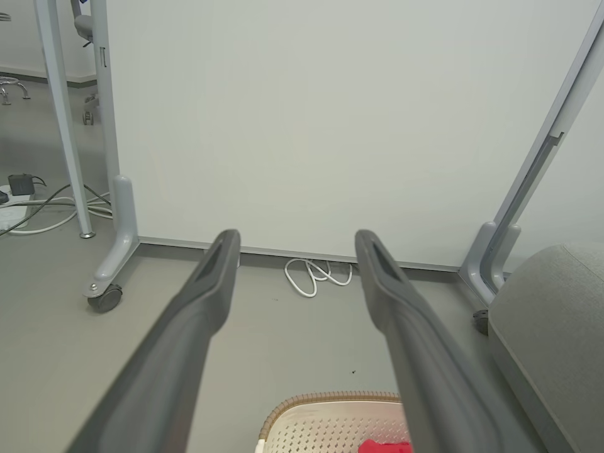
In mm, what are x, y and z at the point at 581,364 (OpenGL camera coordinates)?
(427, -212, -449)

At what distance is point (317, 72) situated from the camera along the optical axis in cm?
61.3

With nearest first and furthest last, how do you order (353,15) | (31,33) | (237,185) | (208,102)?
(353,15) → (208,102) → (237,185) → (31,33)

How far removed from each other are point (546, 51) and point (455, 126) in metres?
0.232

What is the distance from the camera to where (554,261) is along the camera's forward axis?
0.552 metres

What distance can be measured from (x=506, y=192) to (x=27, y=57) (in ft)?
10.436

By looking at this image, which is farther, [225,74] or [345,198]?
[345,198]

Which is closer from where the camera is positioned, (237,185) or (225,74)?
(225,74)

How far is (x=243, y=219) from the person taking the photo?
2.567 feet

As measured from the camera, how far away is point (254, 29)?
569 mm

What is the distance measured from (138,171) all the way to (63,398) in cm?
46.0

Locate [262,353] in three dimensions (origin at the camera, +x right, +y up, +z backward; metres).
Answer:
(-0.083, -0.265, -0.649)

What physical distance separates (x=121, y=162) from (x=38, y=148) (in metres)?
1.050

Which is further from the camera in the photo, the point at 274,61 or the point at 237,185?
the point at 237,185

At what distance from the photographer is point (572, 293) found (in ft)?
1.610

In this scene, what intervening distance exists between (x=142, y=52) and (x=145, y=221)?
1.265 feet

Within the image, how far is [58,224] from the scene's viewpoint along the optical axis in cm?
90.6

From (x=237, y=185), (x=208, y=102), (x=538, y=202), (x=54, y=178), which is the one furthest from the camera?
(x=54, y=178)

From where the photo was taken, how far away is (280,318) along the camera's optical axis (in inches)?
29.01

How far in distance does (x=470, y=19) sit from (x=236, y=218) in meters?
0.663

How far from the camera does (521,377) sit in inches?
22.18

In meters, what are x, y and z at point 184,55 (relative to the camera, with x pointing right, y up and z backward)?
(-0.230, 0.335, -0.586)

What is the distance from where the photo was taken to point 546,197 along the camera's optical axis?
793 mm
